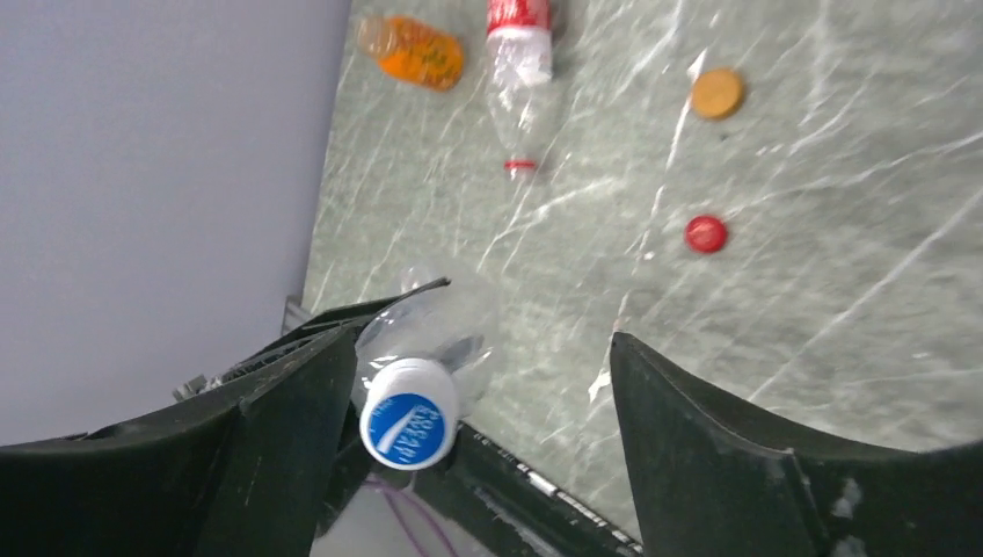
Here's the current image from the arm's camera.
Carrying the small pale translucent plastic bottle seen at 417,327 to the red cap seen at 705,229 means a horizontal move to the right in the frame.
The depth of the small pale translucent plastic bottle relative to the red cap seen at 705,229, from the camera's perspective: closer.
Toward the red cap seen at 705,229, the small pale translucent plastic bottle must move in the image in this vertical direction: up.
